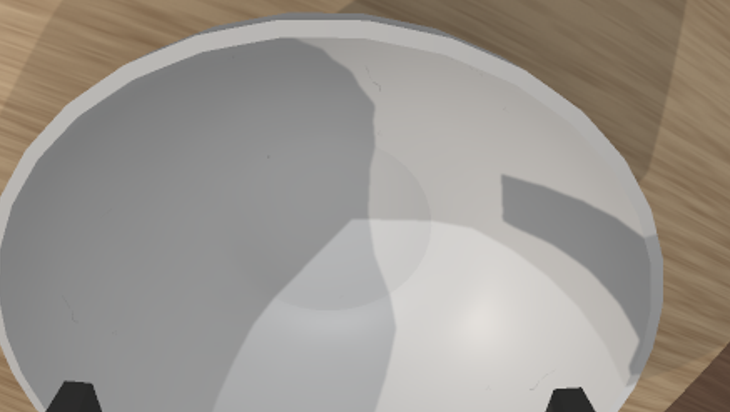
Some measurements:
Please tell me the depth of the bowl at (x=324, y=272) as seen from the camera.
Along the camera's viewing axis, the bowl at (x=324, y=272) is 19.4 centimetres out.
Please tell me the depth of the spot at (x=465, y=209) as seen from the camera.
Along the camera's viewing axis, the spot at (x=465, y=209) is 18.1 centimetres out.
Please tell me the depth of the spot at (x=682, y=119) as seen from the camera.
Along the camera's viewing axis, the spot at (x=682, y=119) is 17.4 centimetres out.
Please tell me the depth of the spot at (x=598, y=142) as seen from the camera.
Along the camera's viewing axis, the spot at (x=598, y=142) is 10.7 centimetres out.
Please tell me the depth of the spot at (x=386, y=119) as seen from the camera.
Along the camera's viewing axis, the spot at (x=386, y=119) is 16.5 centimetres out.
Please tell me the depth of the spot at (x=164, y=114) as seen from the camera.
Along the camera's viewing axis, the spot at (x=164, y=114) is 14.4 centimetres out.
